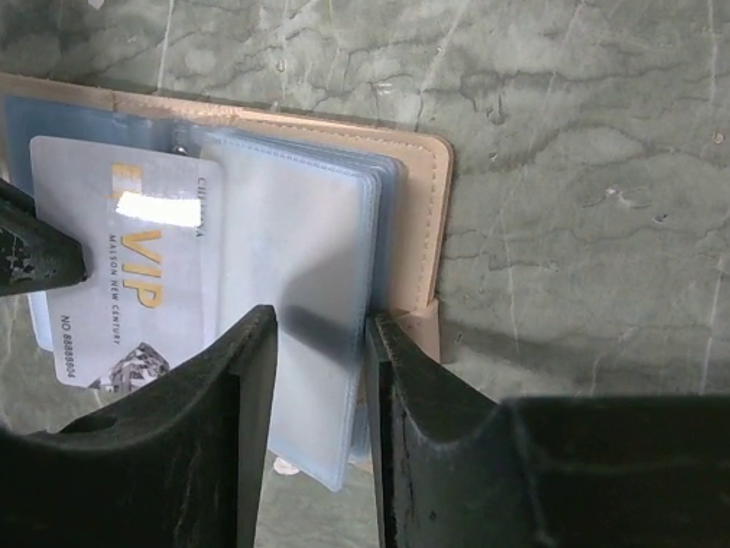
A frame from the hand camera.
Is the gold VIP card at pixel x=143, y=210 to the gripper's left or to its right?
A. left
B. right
A
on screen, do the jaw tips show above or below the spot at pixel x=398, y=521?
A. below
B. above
B
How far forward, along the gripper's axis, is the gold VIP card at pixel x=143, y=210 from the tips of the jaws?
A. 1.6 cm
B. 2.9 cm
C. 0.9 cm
B
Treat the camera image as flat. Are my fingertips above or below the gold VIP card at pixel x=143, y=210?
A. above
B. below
B
